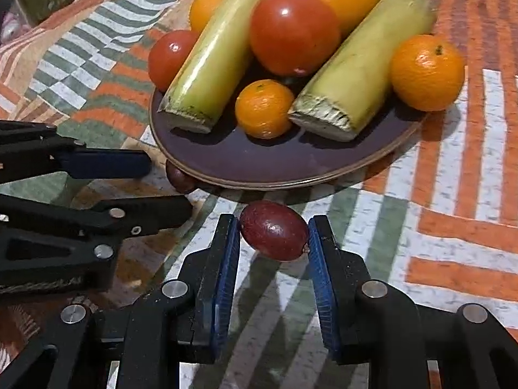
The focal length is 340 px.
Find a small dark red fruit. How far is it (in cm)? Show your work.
Pixel: (274, 230)
Opposite edges: (263, 255), (282, 204)
Apparent size = √((282 - 263)² + (255 - 204)²) = 54 px
Physical size ≈ 1.9 cm
Depth = focal length × physical size / apparent size = 340 × 1.9 / 54 = 12.0 cm
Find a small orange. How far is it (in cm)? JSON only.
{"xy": [428, 70], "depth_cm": 13.3}
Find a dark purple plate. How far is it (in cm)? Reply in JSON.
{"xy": [224, 156], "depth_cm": 18.6}
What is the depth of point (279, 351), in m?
0.115
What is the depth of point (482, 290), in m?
0.111
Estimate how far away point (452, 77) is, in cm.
13.1
